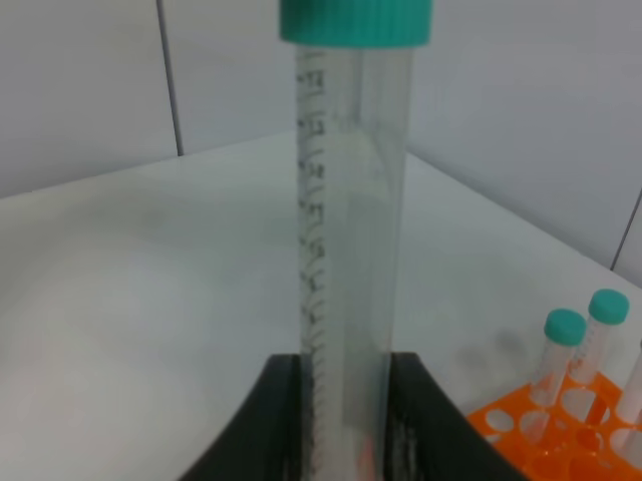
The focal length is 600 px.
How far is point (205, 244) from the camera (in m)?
0.576
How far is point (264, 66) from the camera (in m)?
0.715
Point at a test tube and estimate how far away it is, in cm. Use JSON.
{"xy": [609, 305], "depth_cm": 35.6}
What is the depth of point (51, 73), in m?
0.592
